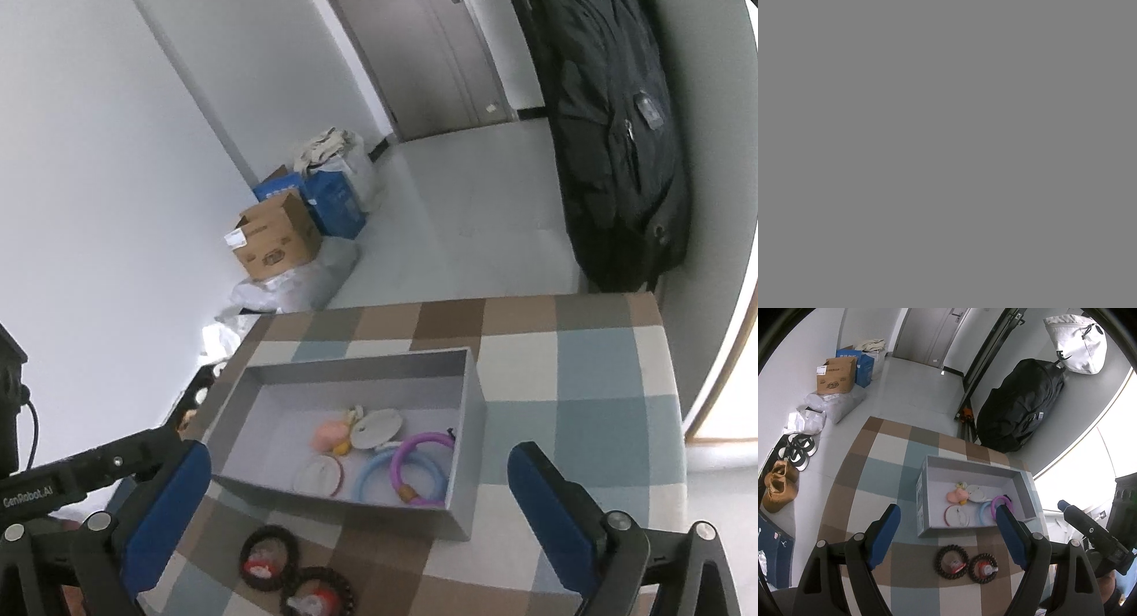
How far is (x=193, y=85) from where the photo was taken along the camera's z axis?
3.504 ft

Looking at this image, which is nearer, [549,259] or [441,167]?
[549,259]

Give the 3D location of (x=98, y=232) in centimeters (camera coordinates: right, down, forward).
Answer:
(-82.3, -24.8, 80.5)

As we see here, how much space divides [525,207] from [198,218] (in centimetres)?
116.8

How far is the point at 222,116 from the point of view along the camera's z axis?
3.980ft

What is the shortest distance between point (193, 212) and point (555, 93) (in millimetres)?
1152

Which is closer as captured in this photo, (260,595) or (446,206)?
(260,595)

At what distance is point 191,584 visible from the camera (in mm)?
189

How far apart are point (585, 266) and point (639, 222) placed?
14.7 centimetres

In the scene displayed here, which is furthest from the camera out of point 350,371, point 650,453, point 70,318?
point 70,318

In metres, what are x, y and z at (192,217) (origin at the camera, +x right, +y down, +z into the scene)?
(-0.642, -0.327, 1.099)

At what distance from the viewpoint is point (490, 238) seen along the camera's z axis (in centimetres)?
113.5

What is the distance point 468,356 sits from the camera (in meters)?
0.194

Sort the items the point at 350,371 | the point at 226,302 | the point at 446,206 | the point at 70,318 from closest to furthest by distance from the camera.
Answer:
the point at 350,371 → the point at 70,318 → the point at 226,302 → the point at 446,206

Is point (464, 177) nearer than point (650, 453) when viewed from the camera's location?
No

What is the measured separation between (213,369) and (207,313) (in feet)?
0.671

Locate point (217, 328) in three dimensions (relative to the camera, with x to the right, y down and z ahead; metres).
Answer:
(-0.527, 0.059, 1.085)

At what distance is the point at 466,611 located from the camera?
0.134 meters

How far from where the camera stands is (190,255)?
3.570 feet

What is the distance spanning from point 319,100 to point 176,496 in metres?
2.093

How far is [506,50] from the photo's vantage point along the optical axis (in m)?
1.679

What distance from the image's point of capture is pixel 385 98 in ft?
7.225

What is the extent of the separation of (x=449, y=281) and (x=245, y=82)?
49.55 inches
